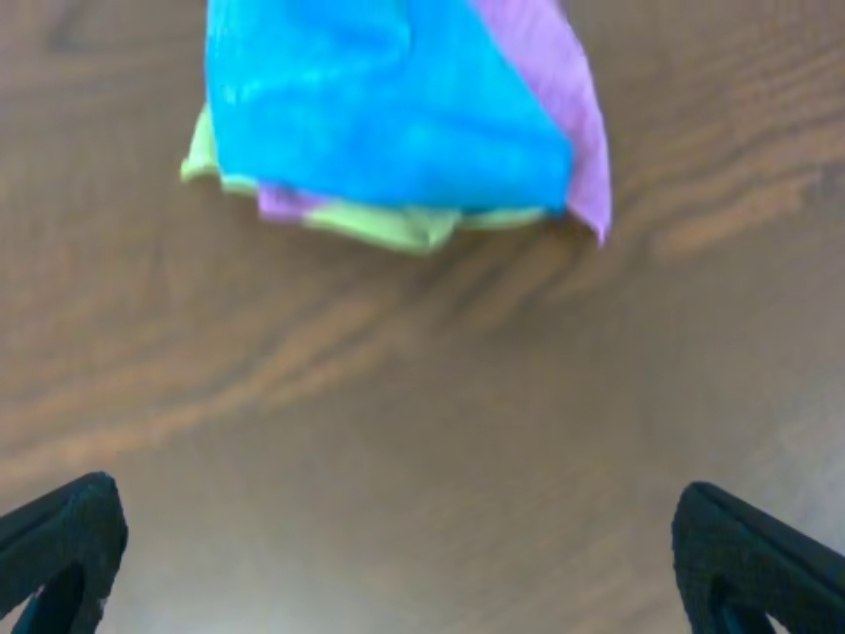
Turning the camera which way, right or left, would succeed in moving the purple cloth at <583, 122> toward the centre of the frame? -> right
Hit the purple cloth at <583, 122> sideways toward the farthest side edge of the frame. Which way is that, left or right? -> left
